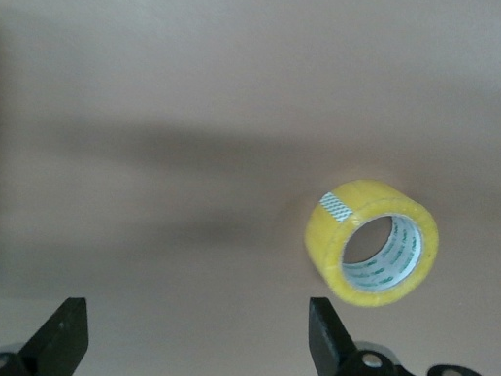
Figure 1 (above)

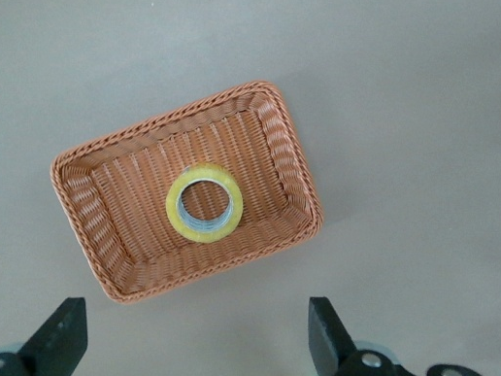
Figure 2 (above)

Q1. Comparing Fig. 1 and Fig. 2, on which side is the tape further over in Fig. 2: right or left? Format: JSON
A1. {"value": "left"}

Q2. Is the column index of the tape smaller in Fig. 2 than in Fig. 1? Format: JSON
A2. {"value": "yes"}

